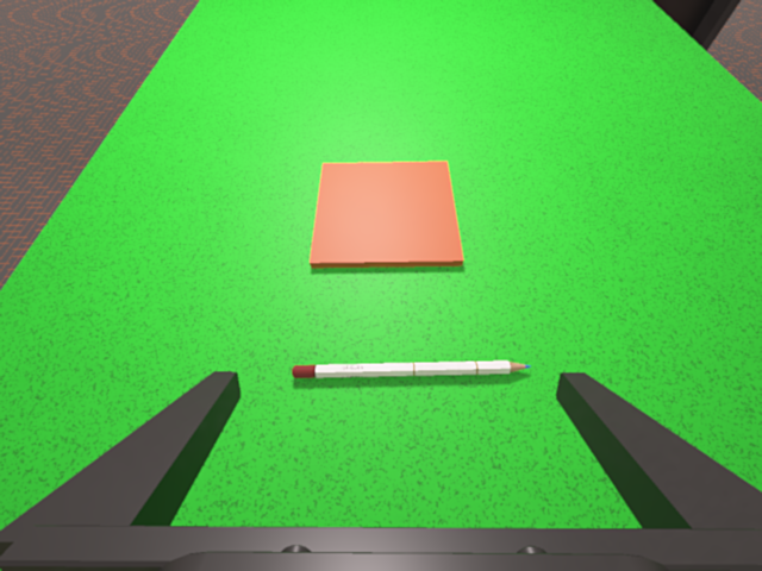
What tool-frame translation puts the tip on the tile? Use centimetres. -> 0.2 cm left / 2.0 cm up / 17.2 cm forward
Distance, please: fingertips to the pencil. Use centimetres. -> roughly 9.2 cm
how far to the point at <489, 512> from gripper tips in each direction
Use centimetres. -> 4.5 cm right / 9.1 cm down / 2.8 cm forward
